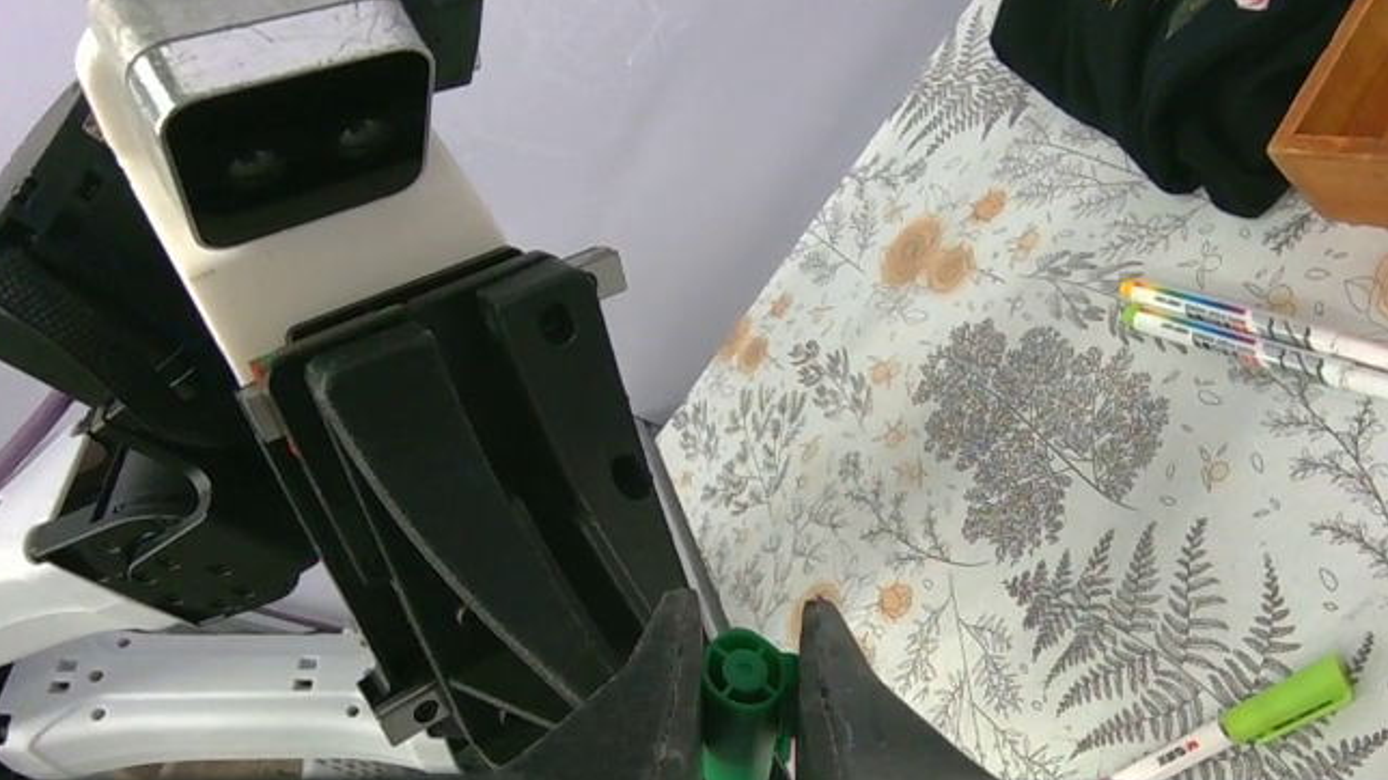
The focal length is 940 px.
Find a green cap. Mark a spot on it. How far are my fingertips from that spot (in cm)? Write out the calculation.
Where the fingertips would meet: at (755, 613), depth ≈ 14.9 cm
Green cap: at (1313, 692), depth ≈ 28.9 cm
Forward = object depth − fingertip depth = 28.9 − 14.9 = 14.0 cm
Right of the fingertips ≈ 17.3 cm
Down from the fingertips ≈ 4.1 cm
Straight-line distance = √(forward² + right² + down²) = √(14.0² + 17.3² + 4.1²) = 22.6 cm
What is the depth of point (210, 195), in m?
0.15
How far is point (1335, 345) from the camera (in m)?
0.32
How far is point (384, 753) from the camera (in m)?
0.43
